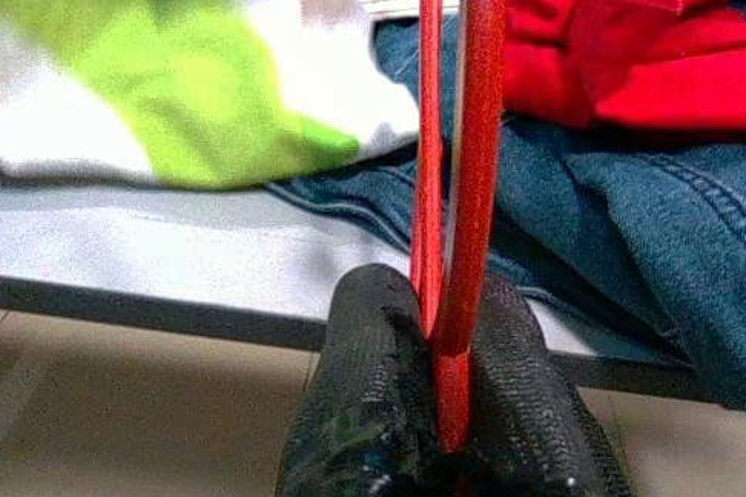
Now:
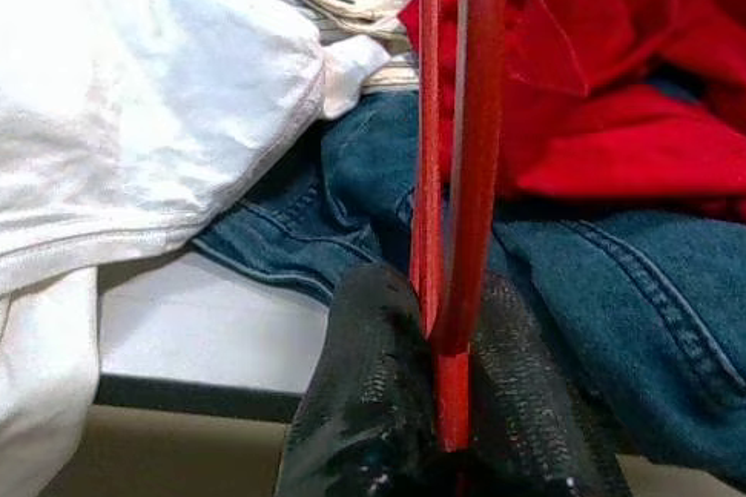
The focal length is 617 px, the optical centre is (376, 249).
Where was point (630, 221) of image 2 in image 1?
[715, 155]
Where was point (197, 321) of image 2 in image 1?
[248, 248]
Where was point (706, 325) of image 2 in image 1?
out of view
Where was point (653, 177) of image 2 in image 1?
[742, 107]
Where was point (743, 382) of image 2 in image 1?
out of view
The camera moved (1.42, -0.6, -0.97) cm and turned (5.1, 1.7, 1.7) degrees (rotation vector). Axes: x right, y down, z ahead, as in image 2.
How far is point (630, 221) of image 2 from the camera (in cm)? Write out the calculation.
Match in image 1: (715, 155)
Lens distortion: small
With the camera's turn undone = (715, 155) rotated by (-5.1, -1.7, -1.7) degrees = (686, 202)
Parallax in x = 686 - 630 = 56 px
Pixels from centre = 686 - 376 = 310 px
Depth = (focal length · move right - pixels from centre · move ahead) / parallax = (617 · 1.42 - 310 · (-0.97)) / 56 = (876.14 - (-300.7)) / 56 = 1176.84 / 56 = 21.0 cm
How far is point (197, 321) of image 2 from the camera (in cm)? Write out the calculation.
Match in image 1: (248, 248)
Lens distortion: small
With the camera's turn undone = (248, 248) rotated by (-5.1, -1.7, -1.7) degrees = (229, 307)
Parallax in x = 229 - 197 = 32 px
Pixels from centre = 229 - 376 = -147 px
Depth = (focal length · move right - pixels from centre · move ahead) / parallax = (617 · 1.42 - (-147) · (-0.97)) / 32 = (876.14 - 142.59) / 32 = 733.55 / 32 = 22.9 cm
